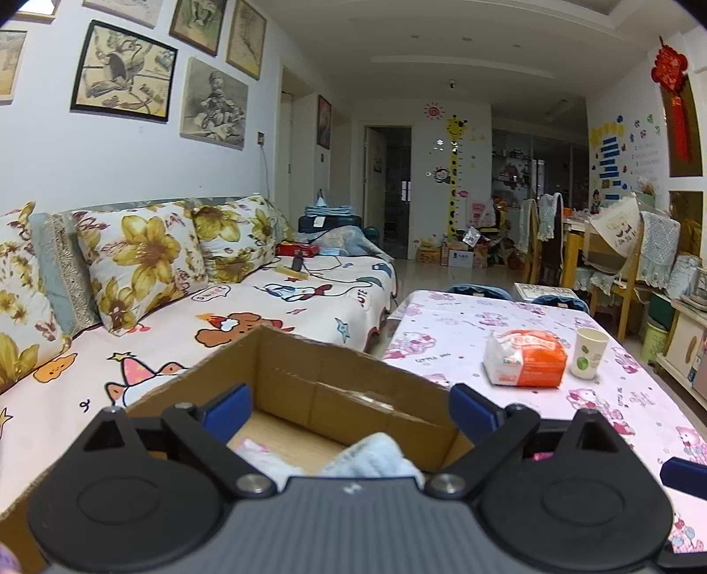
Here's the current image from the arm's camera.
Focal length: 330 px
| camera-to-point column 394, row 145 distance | 13.7 feet |
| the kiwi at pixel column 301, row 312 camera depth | not in the image |
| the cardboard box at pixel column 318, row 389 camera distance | 0.9 feet |
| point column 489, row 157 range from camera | 11.3 feet |
